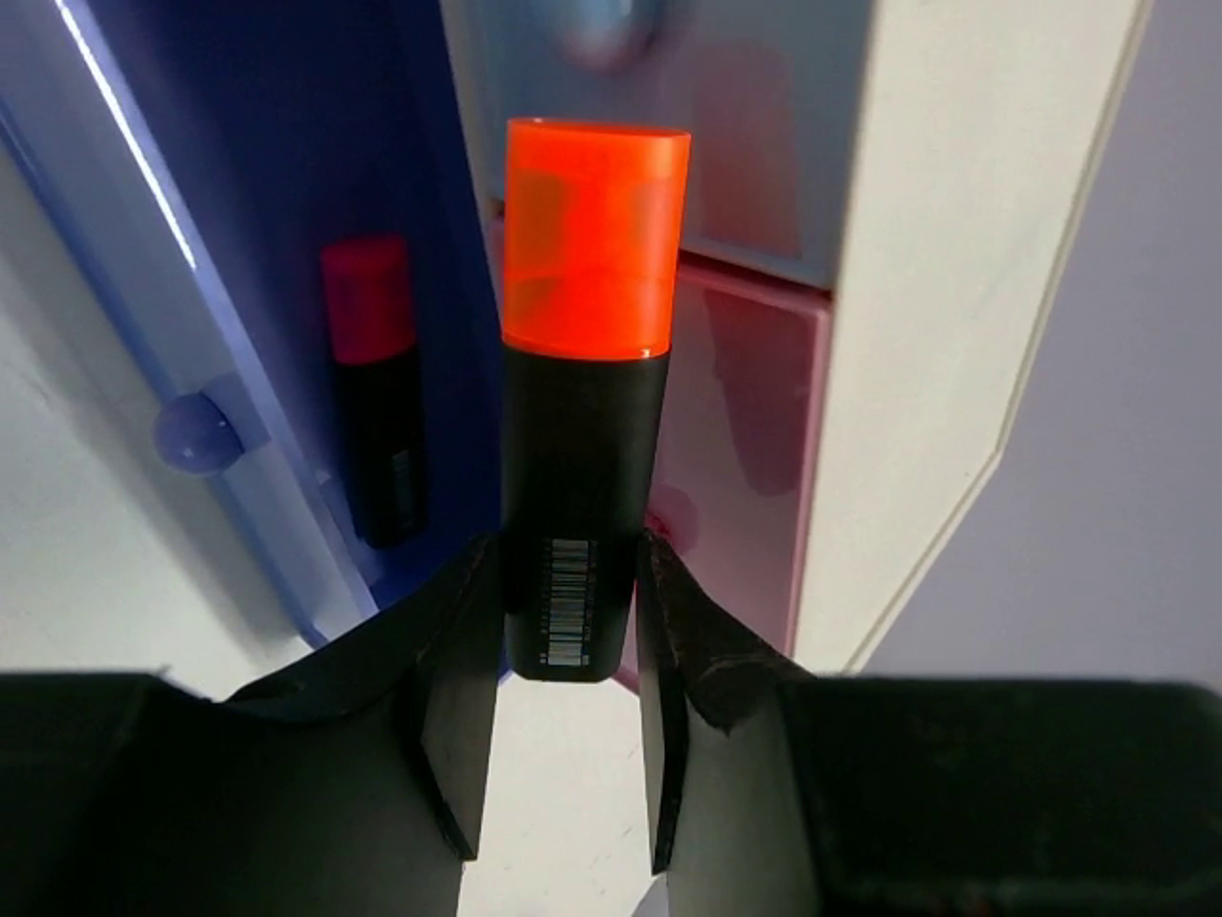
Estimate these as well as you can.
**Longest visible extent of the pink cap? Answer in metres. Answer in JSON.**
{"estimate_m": 0.034}

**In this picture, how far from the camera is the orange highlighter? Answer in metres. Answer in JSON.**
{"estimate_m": 0.099}

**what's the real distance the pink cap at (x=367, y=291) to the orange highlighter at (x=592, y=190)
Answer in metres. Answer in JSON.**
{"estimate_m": 0.134}

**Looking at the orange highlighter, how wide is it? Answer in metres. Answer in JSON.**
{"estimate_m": 0.024}

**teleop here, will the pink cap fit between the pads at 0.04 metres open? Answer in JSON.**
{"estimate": true}

